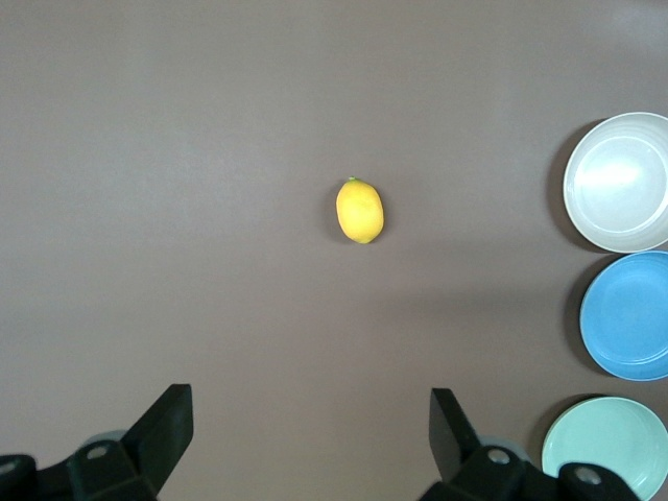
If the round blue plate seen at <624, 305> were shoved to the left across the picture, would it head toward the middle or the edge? the middle
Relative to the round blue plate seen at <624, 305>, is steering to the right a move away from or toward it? toward
